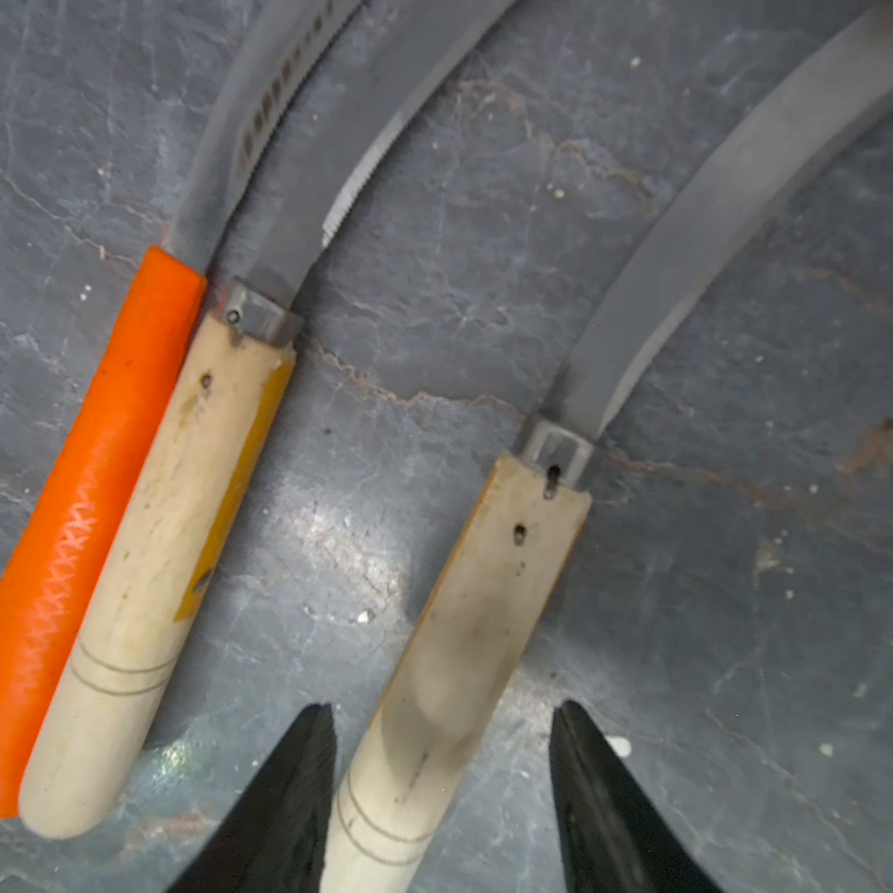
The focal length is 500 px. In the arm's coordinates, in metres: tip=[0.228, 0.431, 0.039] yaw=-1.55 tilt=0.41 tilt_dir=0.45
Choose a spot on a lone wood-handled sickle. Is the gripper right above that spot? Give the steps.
Lone wood-handled sickle: pixel (489, 587)
Spot straight below the gripper: (451, 714)
Gap right in the image: about 0.008 m
Gap up in the image: about 0.025 m
Image right, in the arm's axes = (cos(yaw), sin(yaw)) = (cos(-1.55), sin(-1.55)) = (0.021, -1.000)
Image up, in the arm's axes = (-sin(yaw), cos(yaw)) = (1.000, 0.021)
Move = gap right * image right + gap up * image up = 0.008 * (0.021, -1.000) + 0.025 * (1.000, 0.021) = (0.025, -0.007) m
Goal = tip + move = (0.228, 0.431) + (0.025, -0.007) = (0.253, 0.424) m
Length of the move = sqrt(0.025^2 + (-0.007)^2) = 0.026 m
Lined up (within 0.02 m)? 0.026 >= 0.02, so no
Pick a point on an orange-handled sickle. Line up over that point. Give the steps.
Orange-handled sickle: pixel (67, 542)
Spot straight below the gripper: (451, 714)
Gap right in the image: about -0.094 m
Gap up in the image: about 0.026 m
Image right, in the arm's axes = (cos(yaw), sin(yaw)) = (cos(-1.55), sin(-1.55)) = (0.021, -1.000)
Image up, in the arm's axes = (-sin(yaw), cos(yaw)) = (1.000, 0.021)
Move = gap right * image right + gap up * image up = -0.094 * (0.021, -1.000) + 0.026 * (1.000, 0.021) = (0.024, 0.095) m
Goal = tip + move = (0.228, 0.431) + (0.024, 0.095) = (0.252, 0.526) m
Length of the move = sqrt(0.024^2 + 0.095^2) = 0.098 m
Lined up already (within 0.02 m)? 0.098 >= 0.02, so no
